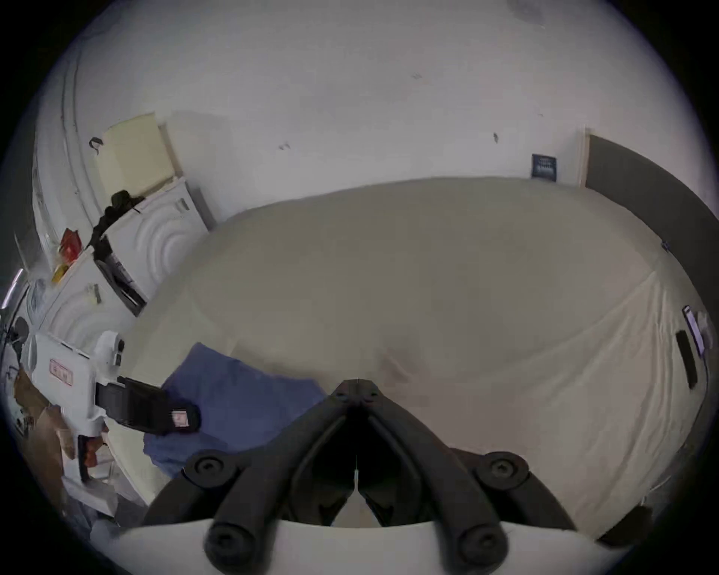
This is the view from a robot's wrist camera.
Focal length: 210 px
Estimate how far from the lens point (x=494, y=241) is. Answer in millimetres. Answer in JSON. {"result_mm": 395}
Say which is nearer to the lens: point (x=412, y=257) or point (x=479, y=347). Answer in JSON. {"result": "point (x=479, y=347)"}
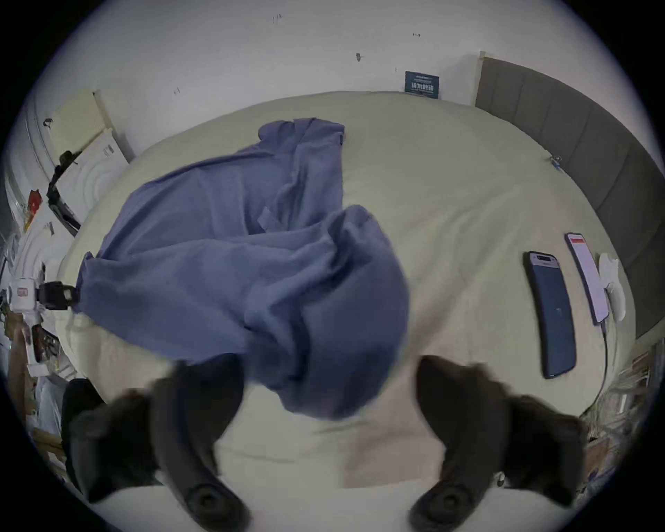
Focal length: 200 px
Estimate how far from the lens point (x=444, y=154) is. Answer in millimetres. Answer in JSON. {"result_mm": 263}
Say which is nearer to the lens: point (x=286, y=204) or point (x=471, y=272). Answer in JSON. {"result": "point (x=471, y=272)"}
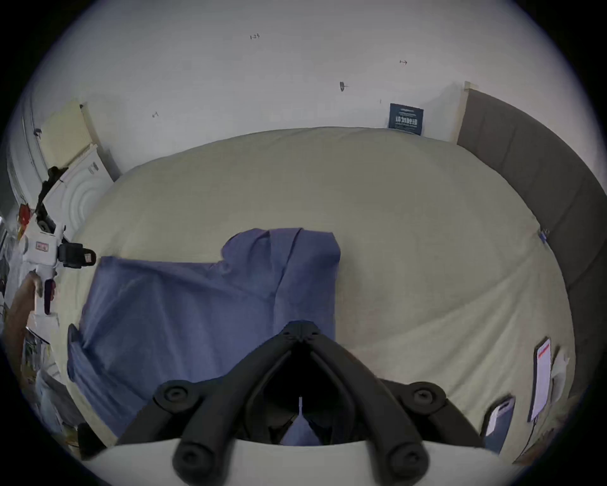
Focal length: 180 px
Estimate how far from the lens point (x=322, y=193) is. Answer in millimetres. Answer in JSON. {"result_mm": 338}
Say which is nearer to the lens: point (x=380, y=364) or point (x=157, y=204). Answer in JSON. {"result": "point (x=380, y=364)"}
